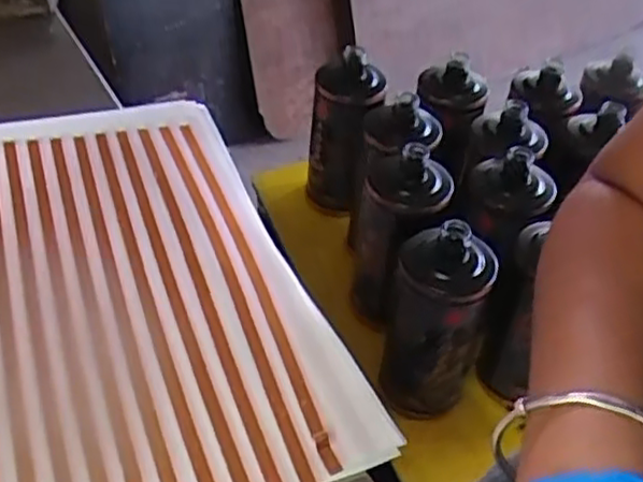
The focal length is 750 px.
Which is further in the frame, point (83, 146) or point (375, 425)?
point (83, 146)

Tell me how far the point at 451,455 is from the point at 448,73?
433 mm

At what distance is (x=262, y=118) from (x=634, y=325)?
1.375 metres

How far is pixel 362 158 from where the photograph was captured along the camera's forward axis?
2.817 feet

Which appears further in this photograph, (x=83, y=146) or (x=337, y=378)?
(x=83, y=146)

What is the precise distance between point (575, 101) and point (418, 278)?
39.7 cm

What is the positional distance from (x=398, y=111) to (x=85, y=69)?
0.348 metres

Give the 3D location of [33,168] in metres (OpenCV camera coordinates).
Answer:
(-0.161, -0.041, 0.427)

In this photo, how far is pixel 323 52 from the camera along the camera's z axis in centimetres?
180.1

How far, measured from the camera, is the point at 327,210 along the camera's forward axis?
93.1cm

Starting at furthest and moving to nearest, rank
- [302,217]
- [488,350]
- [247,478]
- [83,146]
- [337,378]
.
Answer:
[302,217] → [488,350] → [83,146] → [337,378] → [247,478]

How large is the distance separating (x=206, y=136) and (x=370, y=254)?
0.296m

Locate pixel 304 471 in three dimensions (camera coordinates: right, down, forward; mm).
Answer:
(-7, 91, 298)

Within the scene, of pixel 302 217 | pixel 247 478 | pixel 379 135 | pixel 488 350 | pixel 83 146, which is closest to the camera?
pixel 247 478

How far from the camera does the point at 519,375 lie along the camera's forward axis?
2.218 ft

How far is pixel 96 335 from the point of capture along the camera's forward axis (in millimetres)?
356

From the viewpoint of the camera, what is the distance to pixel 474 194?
0.708 metres

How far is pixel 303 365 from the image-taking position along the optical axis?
1.115 feet

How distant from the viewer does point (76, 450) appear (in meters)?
0.308

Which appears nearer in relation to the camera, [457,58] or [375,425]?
[375,425]

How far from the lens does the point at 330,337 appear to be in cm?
35.1

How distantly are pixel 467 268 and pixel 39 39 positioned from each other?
373 mm

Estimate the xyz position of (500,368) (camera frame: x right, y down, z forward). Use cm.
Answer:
(16.5, 11.8, 68.5)
